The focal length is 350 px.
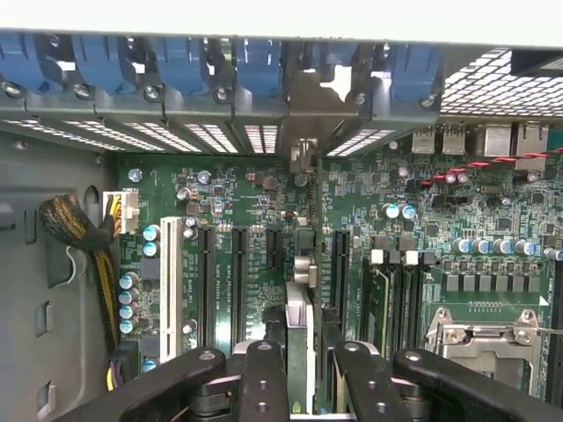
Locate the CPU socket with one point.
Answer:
(488, 338)

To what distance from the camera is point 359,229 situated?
0.214m

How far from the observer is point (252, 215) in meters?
0.212

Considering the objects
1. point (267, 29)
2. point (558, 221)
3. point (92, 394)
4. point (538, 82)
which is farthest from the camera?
point (558, 221)

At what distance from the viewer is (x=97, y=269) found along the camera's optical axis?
0.194 m

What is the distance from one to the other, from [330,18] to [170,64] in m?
0.045

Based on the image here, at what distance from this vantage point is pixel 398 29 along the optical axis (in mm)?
61

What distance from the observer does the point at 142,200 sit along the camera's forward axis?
210 millimetres

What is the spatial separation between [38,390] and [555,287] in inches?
11.51

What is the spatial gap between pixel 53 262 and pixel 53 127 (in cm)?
6.7

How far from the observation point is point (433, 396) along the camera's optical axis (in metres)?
0.093

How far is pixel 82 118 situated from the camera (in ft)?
0.357

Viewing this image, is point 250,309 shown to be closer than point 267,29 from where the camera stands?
No

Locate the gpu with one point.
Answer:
(300,308)

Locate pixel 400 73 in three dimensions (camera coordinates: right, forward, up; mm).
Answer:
(32, 90, 37)

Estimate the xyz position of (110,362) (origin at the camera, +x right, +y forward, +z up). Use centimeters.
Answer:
(-9.5, 19.2, -8.3)

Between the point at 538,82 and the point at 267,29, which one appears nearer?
the point at 267,29

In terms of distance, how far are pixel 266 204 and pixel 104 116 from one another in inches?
4.63

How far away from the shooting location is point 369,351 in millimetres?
105
